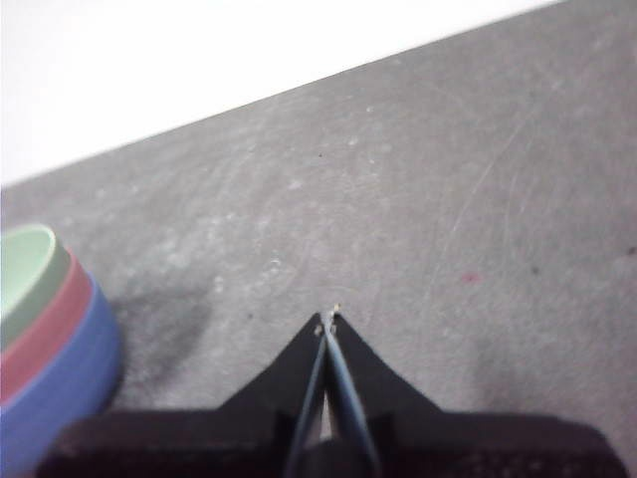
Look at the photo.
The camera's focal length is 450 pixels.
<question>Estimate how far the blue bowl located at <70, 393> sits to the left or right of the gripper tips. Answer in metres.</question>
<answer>left 0.144</answer>
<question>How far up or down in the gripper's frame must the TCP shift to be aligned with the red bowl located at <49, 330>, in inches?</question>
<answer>down 2.4</answer>
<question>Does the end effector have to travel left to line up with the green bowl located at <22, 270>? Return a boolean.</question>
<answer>true</answer>
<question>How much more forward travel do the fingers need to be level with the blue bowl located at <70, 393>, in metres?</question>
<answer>0.090</answer>
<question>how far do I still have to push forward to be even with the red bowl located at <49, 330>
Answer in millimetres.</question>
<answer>93</answer>
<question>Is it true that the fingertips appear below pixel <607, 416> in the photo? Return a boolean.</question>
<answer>false</answer>
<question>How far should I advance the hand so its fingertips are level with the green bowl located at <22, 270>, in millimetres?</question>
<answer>164</answer>
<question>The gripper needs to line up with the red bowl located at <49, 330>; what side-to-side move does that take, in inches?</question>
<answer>left 5.9</answer>
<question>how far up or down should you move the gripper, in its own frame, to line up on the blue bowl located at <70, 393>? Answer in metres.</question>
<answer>down 0.102</answer>
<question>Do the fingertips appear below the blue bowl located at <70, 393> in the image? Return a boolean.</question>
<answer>false</answer>
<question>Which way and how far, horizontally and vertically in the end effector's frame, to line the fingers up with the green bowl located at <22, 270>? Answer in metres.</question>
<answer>left 0.207 and down 0.060</answer>
